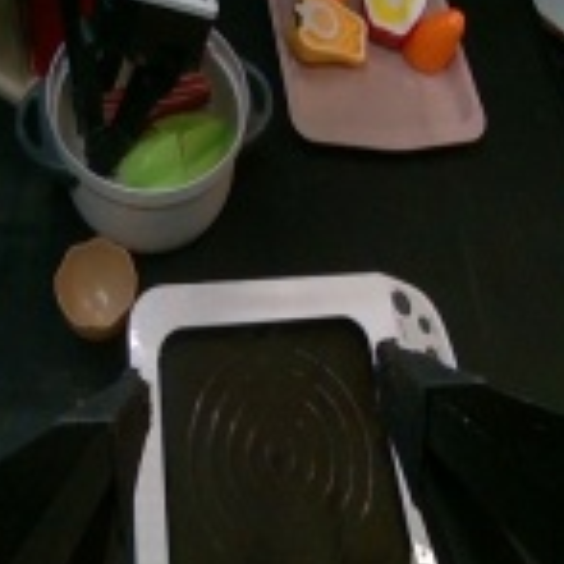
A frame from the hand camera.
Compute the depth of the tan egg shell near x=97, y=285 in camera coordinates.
33.5 cm
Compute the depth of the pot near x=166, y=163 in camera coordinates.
35.0 cm
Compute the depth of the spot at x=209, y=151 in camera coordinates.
36.2 cm
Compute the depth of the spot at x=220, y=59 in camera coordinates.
36.7 cm
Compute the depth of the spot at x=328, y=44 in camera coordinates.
44.3 cm
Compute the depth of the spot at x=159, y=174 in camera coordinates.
34.8 cm
